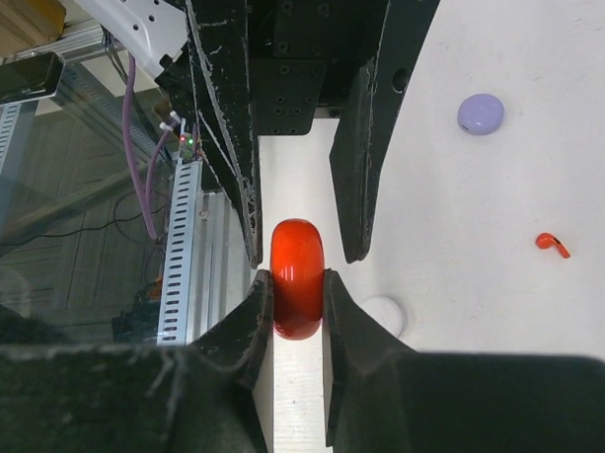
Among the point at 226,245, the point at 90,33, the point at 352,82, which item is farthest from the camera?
the point at 90,33

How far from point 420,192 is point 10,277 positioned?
25.95 inches

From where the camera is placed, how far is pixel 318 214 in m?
0.458

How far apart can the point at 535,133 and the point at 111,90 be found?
78.7cm

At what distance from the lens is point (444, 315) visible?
1.248 feet

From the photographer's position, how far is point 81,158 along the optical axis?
0.727m

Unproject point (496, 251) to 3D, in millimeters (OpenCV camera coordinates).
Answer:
(200, 25, 390)

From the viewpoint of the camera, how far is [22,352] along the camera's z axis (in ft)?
0.111

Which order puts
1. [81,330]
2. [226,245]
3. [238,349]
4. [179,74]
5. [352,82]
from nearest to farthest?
1. [238,349]
2. [352,82]
3. [179,74]
4. [226,245]
5. [81,330]

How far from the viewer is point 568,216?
0.385 meters

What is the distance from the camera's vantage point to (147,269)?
21.56 inches

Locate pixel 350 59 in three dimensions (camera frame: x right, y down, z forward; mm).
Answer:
(22, -76, 175)

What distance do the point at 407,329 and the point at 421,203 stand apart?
14.0cm

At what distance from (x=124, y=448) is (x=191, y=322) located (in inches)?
17.62

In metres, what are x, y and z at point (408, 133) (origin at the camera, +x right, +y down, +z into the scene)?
(0.129, -0.113, 0.468)

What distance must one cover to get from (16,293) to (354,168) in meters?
0.672

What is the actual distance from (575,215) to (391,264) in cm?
19.1

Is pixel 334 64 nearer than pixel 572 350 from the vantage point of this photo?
Yes

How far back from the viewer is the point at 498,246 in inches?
15.43

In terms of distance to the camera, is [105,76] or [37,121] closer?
[37,121]

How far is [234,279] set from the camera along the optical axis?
457 mm

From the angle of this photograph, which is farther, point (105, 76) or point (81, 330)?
point (105, 76)

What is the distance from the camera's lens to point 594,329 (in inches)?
13.51
